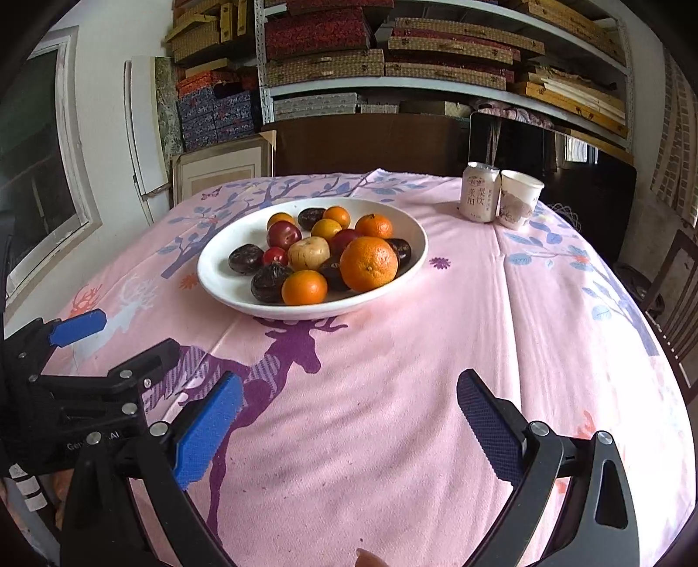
If this photo were flipped horizontally, which side would the paper cup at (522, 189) be on, left or right?

left

Along the camera's left-right direction, which way would the paper cup have to move to get farther from the large orange at (369, 261): left or right?

right

Towing the small orange at (304, 288) and the paper cup away from the lens together, is the paper cup the trailing one?

no

With a depth crop keeping only points closer than some threshold, which of the paper cup or the small orange at (304, 288) could be kept while the other is removed?

the small orange

